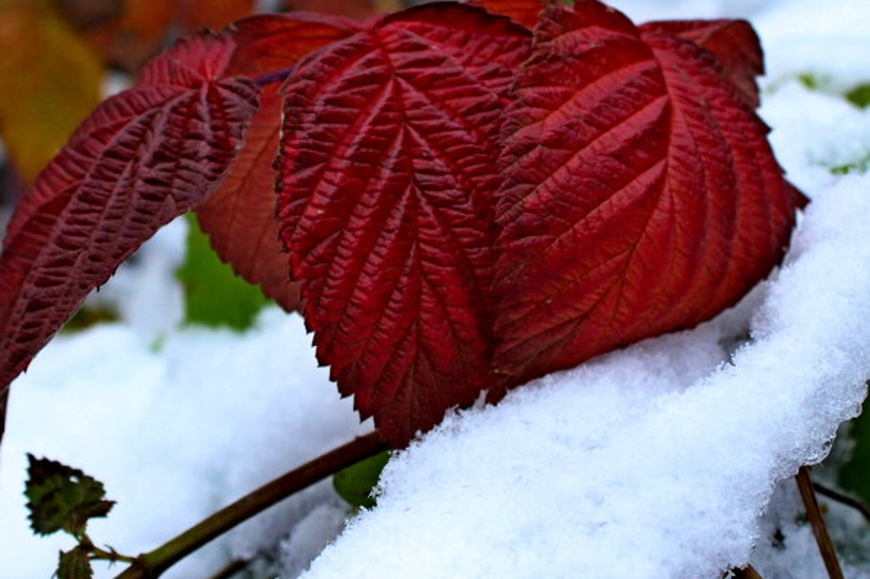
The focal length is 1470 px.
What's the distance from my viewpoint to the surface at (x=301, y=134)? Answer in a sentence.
The surface at (x=301, y=134) has a depth from the camera of 21.3 cm.
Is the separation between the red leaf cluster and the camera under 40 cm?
yes
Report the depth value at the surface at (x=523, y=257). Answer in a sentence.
The range from the camera to the surface at (x=523, y=257) is 21.2 cm.
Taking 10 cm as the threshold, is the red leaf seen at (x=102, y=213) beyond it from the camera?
yes
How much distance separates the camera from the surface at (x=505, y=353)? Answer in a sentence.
The surface at (x=505, y=353) sits 21.5 cm from the camera.
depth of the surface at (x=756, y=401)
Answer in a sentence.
From the lens, the surface at (x=756, y=401) is about 21.4 cm away.
